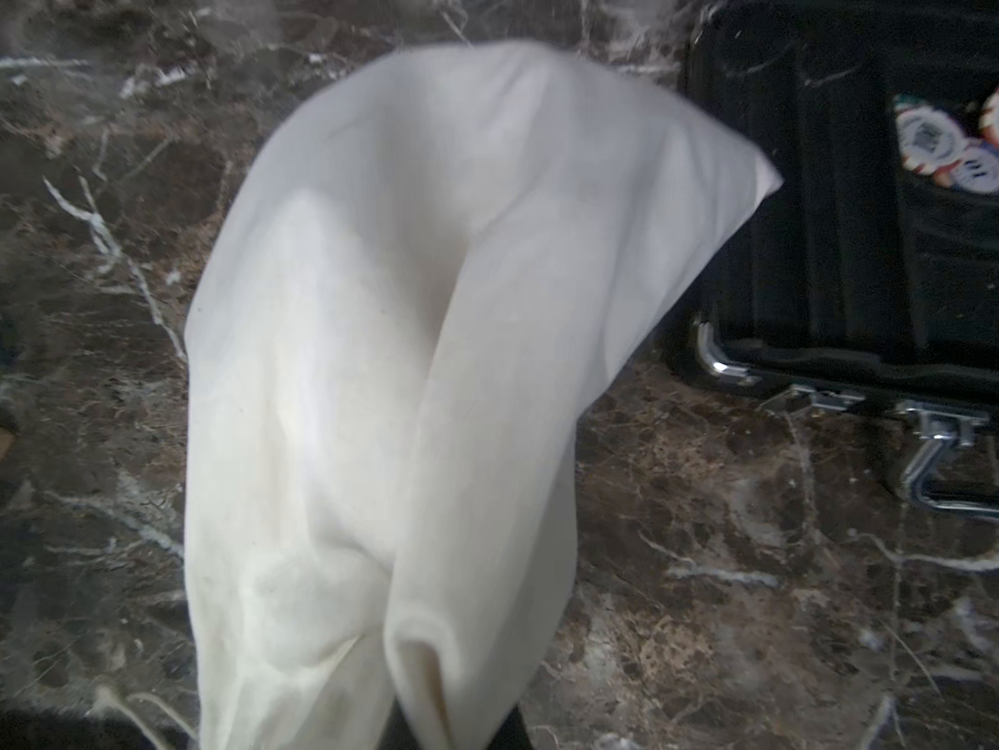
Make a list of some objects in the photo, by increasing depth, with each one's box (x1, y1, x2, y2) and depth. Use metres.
white cord: [94, 680, 175, 750]; 0.183 m
poker chip: [895, 104, 967, 175]; 0.227 m

